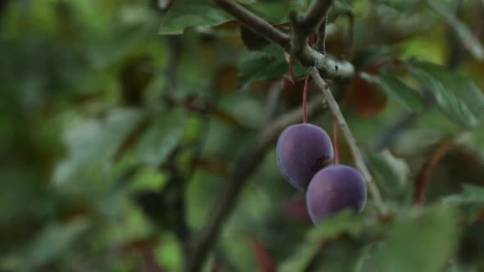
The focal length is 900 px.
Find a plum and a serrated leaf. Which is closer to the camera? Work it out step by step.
Plum: at (303, 153), depth ~ 34.6 cm
Serrated leaf: at (396, 90), depth ~ 39.4 cm
Depths: 34.6 < 39.4
Closer to the camera: plum
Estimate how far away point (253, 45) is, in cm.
37.4
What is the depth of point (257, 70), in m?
0.387
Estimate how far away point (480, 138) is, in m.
0.494
